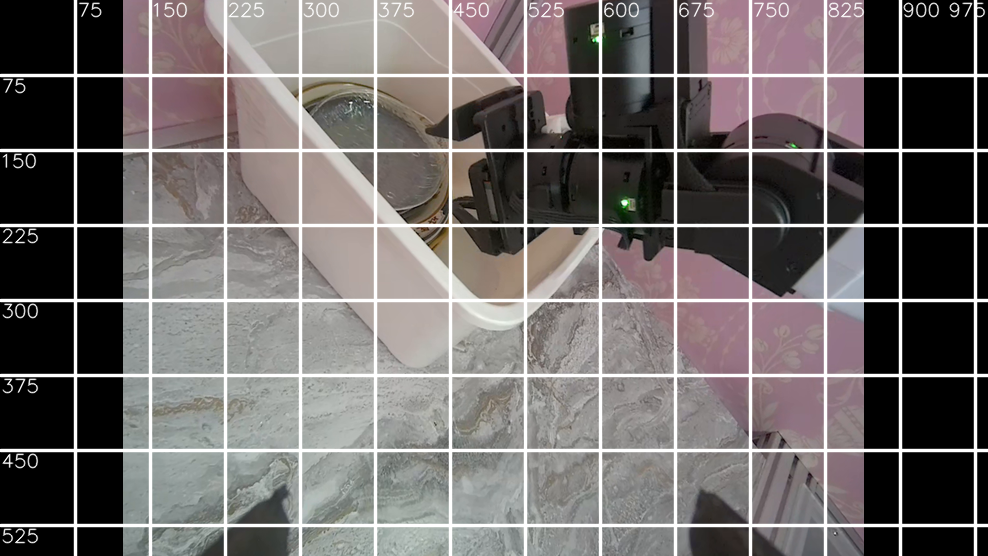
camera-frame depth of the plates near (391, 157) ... 48 cm
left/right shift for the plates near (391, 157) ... left: 10 cm
